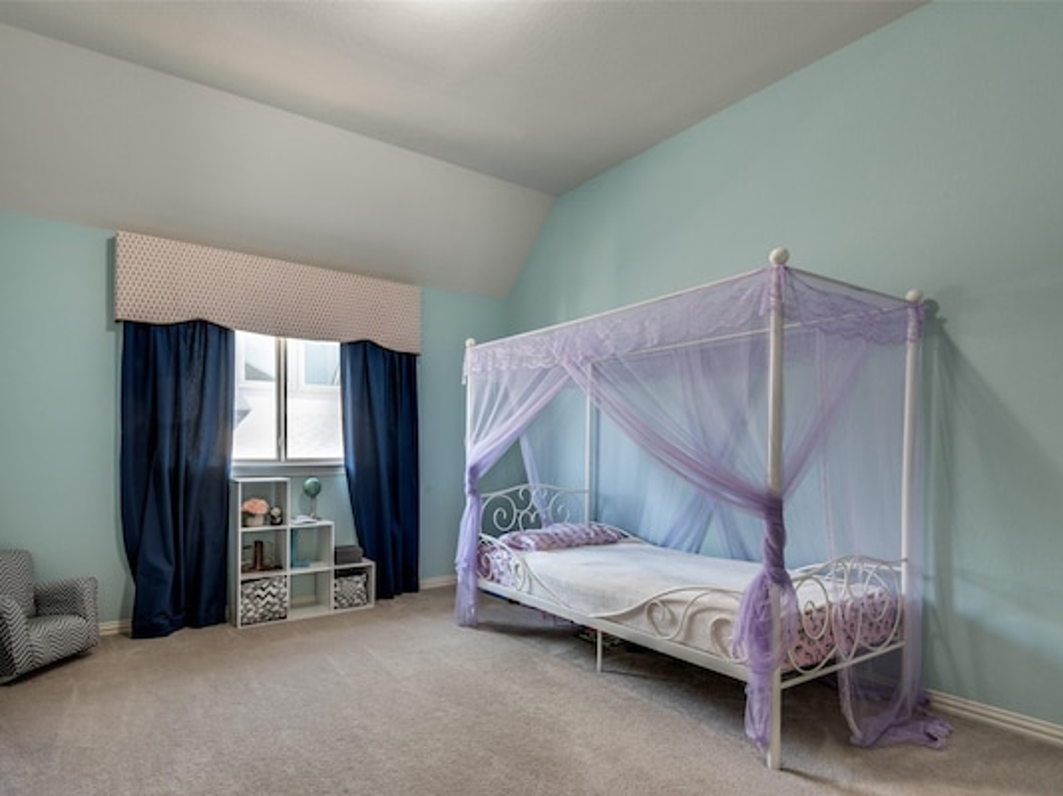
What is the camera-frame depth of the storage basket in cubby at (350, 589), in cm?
475.4
